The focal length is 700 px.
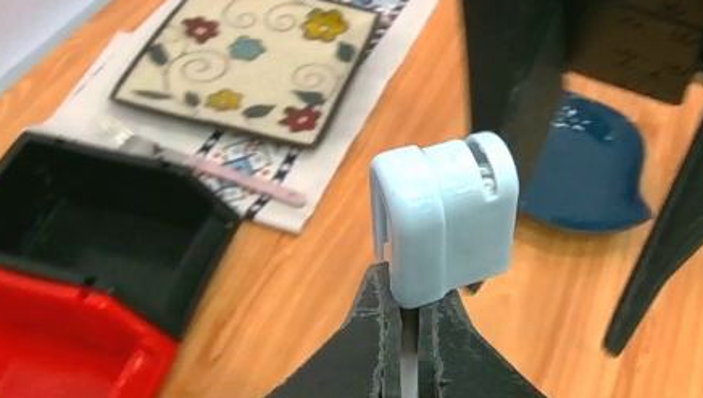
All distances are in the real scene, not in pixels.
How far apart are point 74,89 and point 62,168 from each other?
6.15 inches

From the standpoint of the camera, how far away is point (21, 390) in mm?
527

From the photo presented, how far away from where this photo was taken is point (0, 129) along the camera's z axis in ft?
2.275

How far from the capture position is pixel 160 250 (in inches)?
23.54

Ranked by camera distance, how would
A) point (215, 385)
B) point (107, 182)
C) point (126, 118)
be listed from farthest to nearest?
point (126, 118)
point (107, 182)
point (215, 385)

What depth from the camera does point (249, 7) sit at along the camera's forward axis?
2.547 feet

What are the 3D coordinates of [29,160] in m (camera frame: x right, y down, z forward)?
(-0.255, -0.031, 0.582)

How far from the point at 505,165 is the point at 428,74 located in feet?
2.096

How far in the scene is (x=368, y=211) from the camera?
62.2 centimetres

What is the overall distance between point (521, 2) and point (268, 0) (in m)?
0.658

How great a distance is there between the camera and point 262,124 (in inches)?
26.15

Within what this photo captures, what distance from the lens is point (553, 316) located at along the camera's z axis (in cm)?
55.1

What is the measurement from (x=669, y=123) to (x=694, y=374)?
27.5 cm

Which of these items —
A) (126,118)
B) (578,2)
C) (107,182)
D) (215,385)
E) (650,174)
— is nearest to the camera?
(578,2)

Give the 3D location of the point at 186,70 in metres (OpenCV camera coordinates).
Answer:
(-0.163, -0.129, 0.716)

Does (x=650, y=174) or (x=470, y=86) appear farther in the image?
(x=650, y=174)

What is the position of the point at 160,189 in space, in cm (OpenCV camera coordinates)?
(-15.2, -0.8, 57.6)

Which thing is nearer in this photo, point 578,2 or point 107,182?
point 578,2

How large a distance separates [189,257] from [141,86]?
0.231 meters

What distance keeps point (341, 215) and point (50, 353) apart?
9.89 inches

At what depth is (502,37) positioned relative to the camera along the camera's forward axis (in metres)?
0.169

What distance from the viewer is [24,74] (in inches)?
29.45

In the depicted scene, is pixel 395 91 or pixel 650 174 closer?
pixel 650 174
